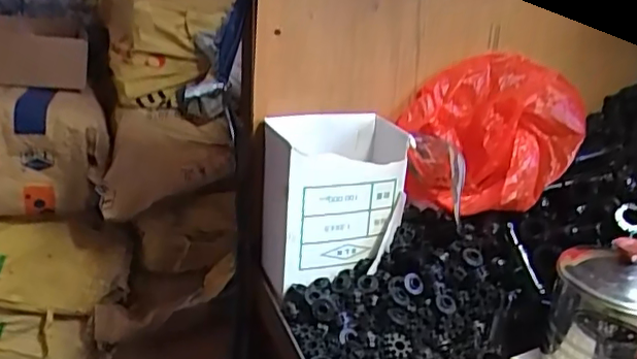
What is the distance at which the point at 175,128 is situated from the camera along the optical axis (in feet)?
3.330

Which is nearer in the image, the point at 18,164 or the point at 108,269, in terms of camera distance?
the point at 18,164

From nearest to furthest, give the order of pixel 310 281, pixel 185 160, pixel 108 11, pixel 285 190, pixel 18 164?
pixel 285 190
pixel 310 281
pixel 18 164
pixel 185 160
pixel 108 11

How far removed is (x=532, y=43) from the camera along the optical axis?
679 mm

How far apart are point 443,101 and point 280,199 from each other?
21.5 centimetres

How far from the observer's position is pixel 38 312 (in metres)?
1.002

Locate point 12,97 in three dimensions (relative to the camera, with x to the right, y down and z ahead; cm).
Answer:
(-46.8, -12.5, 91.8)

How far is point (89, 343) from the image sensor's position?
1.041m

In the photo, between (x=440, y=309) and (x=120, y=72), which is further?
(x=120, y=72)

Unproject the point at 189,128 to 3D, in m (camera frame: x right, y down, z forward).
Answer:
(-0.223, -0.088, 1.035)

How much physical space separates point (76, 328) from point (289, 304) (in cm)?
64.9

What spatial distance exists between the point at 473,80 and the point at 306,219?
23.8 centimetres

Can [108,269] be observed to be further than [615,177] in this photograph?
Yes

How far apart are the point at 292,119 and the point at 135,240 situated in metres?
0.594

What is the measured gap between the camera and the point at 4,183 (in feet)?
2.973

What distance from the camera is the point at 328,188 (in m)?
0.526

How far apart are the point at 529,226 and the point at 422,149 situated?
0.122 metres

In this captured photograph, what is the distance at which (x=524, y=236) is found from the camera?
20.14 inches

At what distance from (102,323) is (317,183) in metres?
0.621

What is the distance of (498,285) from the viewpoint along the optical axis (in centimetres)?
51.0

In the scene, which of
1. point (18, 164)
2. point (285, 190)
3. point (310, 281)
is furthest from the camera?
point (18, 164)

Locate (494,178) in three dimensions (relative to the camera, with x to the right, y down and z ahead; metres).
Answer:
(0.172, -0.001, 0.587)

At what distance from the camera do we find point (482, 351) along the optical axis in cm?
46.0
